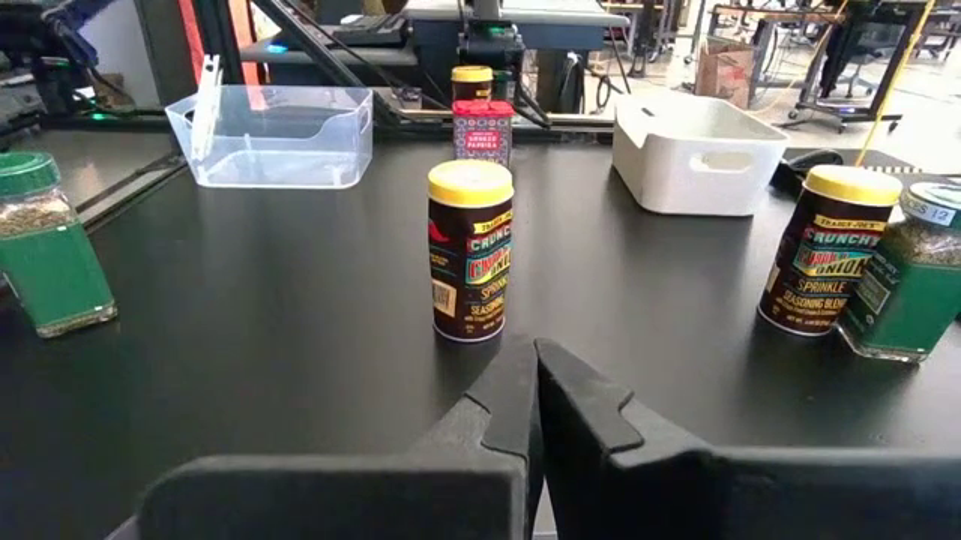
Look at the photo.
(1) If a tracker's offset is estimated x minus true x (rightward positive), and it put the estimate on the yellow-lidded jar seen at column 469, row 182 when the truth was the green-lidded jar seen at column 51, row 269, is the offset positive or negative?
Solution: Positive
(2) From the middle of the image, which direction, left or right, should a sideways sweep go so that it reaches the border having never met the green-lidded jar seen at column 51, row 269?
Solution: Right
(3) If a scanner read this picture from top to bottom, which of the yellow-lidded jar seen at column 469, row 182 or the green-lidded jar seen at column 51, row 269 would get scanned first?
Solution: The yellow-lidded jar
